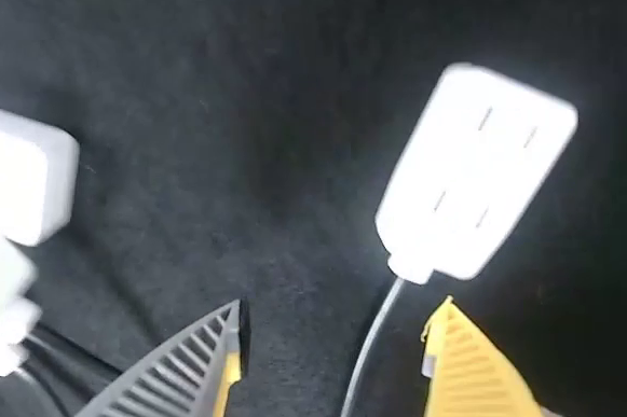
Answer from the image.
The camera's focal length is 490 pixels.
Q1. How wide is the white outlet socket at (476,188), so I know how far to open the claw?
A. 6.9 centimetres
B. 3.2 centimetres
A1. B

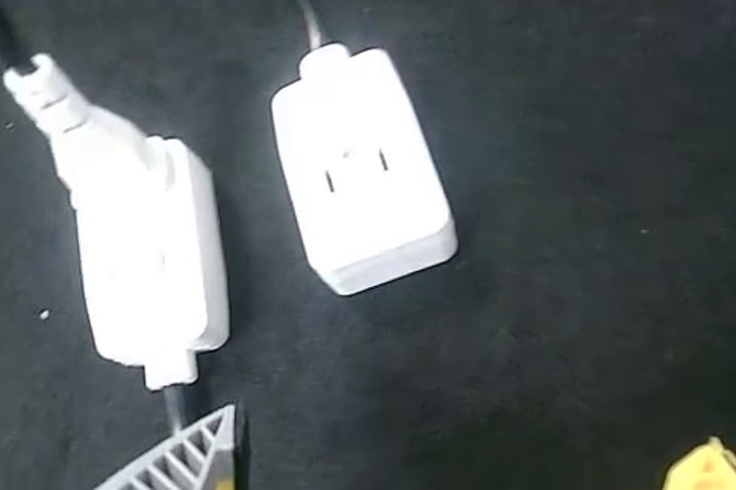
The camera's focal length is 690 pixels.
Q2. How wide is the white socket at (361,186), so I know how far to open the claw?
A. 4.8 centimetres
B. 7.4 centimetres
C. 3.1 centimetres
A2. C

